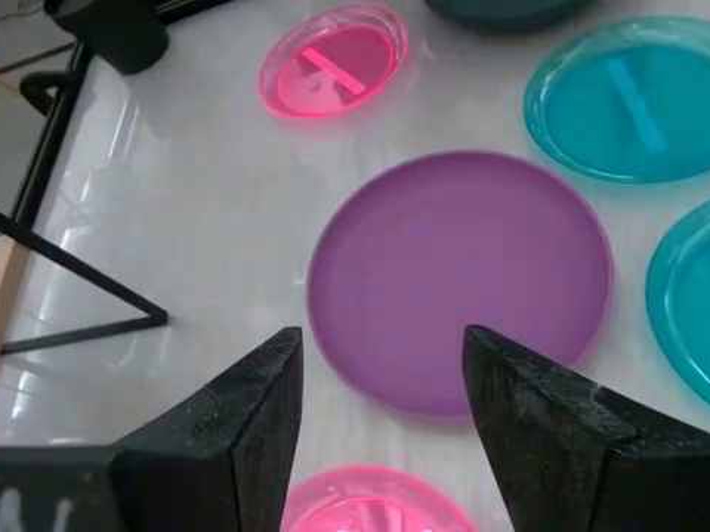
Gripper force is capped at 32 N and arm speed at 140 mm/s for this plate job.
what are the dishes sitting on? a shiny whitish surface
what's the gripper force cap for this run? The gripper force cap is 32 N.
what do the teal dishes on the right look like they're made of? They look like translucent plastic.
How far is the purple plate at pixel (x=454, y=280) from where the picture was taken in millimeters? The estimated depth of the purple plate at pixel (x=454, y=280) from the camera is 334 mm.
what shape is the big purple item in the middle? It's round, like a flat disc with a thin raised rim.
